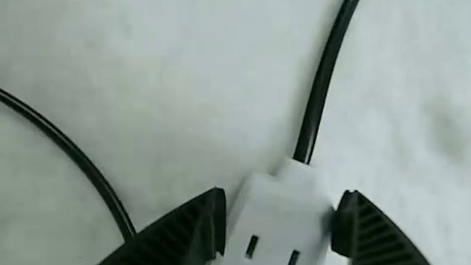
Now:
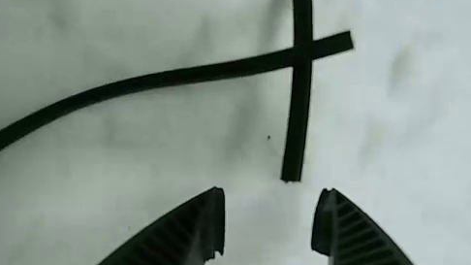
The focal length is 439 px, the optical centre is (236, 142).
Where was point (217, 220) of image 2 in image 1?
on the gripper
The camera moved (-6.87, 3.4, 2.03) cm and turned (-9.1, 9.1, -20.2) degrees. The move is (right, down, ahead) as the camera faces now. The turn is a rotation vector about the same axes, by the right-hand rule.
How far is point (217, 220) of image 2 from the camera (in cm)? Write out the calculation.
In image 1: it moves with the camera, so can't triangulate
Depth by eye: about 12.5 cm
